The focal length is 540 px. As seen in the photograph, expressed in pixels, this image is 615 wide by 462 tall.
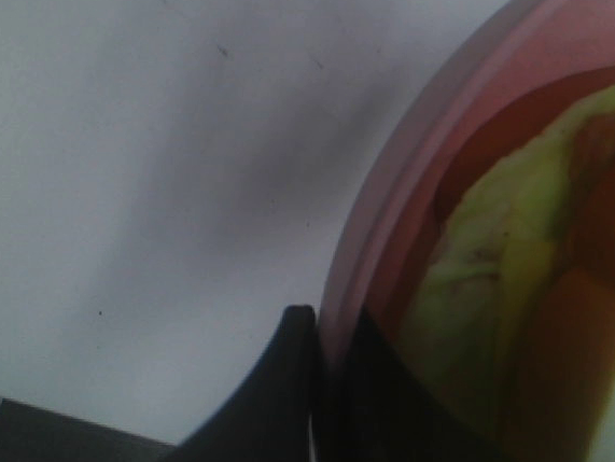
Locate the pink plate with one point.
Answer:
(408, 214)

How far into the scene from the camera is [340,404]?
0.09 metres

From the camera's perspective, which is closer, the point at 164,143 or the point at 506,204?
the point at 506,204

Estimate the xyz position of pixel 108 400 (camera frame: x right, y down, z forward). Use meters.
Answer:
(-0.086, 0.073, 0.240)

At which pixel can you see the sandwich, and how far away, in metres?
[493,279], 0.120 metres

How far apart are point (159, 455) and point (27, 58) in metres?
0.18

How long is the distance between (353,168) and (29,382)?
0.550ft

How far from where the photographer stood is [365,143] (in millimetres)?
261

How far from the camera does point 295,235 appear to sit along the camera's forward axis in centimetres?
25.7

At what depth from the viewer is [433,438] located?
0.07m

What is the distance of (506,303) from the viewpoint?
120 mm

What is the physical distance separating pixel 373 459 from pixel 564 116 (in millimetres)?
91

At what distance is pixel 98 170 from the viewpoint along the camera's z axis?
0.22 metres

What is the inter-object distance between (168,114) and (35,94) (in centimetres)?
4.9

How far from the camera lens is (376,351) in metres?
0.10

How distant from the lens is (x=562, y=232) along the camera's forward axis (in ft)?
0.39

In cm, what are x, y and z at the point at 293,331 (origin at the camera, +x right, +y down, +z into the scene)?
(-0.3, 1.9, 10.2)
